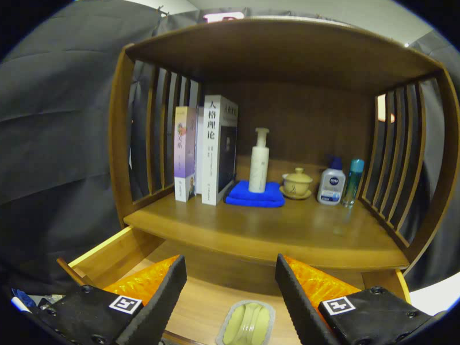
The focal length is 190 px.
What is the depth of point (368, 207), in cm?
39.8
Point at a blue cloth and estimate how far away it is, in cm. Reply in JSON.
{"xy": [268, 199], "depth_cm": 41.6}
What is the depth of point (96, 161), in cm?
68.6
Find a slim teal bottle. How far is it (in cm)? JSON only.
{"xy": [358, 164], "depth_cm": 39.1}
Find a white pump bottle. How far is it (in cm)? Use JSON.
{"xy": [261, 152], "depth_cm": 44.7}
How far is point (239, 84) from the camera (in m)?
0.491
